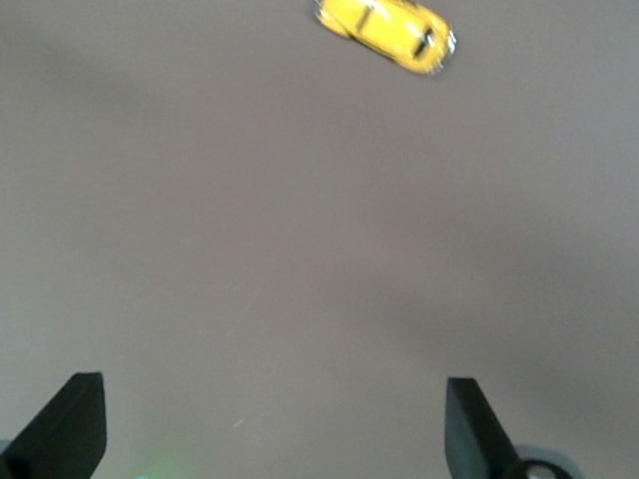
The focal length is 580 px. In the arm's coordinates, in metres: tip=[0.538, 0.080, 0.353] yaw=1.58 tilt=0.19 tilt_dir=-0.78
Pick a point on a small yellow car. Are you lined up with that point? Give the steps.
Small yellow car: at (356, 9)
Where the gripper would land: (357, 145)
Offset right in the image ≈ 0.000 m
Offset up in the image ≈ 0.112 m
Image right, in the arm's axes = (cos(yaw), sin(yaw)) = (cos(1.58), sin(1.58)) = (-0.009, 1.000)
Image up, in the arm's axes = (-sin(yaw), cos(yaw)) = (-1.000, -0.009)
Move = offset right * image right + offset up * image up = 0.000 * (-0.009, 1.000) + 0.112 * (-1.000, -0.009) = (-0.112, -0.001) m
Goal = tip + move = (0.538, 0.080) + (-0.112, -0.001) = (0.426, 0.079) m
Distance to move = sqrt((-0.112)^2 + (-0.001)^2) = 0.112 m
Lined up (within 0.02 m)? 0.112 >= 0.02, so no
